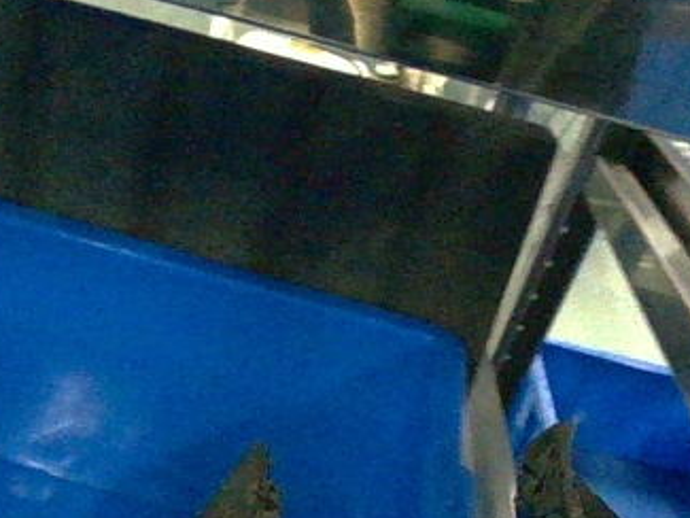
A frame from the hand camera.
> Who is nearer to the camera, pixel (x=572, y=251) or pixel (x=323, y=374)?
When pixel (x=572, y=251) and pixel (x=323, y=374) are compared by distance to the camera, the closer is pixel (x=323, y=374).
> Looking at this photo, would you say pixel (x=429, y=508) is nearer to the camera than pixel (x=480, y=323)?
yes
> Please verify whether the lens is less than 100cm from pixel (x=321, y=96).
yes
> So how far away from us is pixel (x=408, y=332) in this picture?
From the viewpoint of this photo, pixel (x=408, y=332) is 43.9cm away.
